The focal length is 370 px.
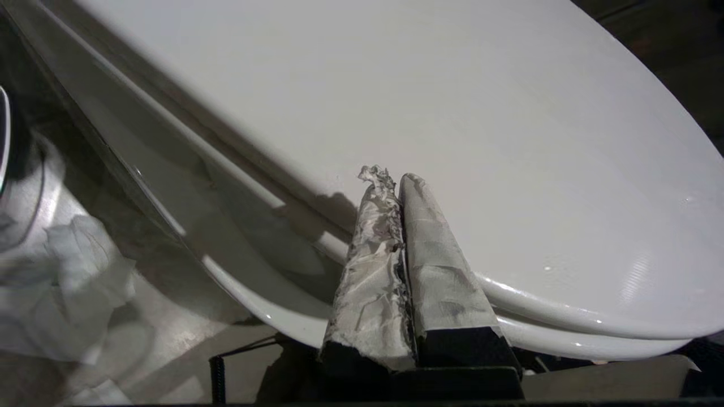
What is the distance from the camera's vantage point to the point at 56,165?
597 mm

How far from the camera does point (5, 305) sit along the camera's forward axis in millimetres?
540

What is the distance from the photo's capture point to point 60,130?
2.012 feet

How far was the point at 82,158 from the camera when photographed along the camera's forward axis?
628 millimetres

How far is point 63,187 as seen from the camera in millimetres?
600

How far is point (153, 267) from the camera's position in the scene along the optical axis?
2.198 ft

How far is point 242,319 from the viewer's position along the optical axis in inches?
29.17

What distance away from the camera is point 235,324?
2.436 ft
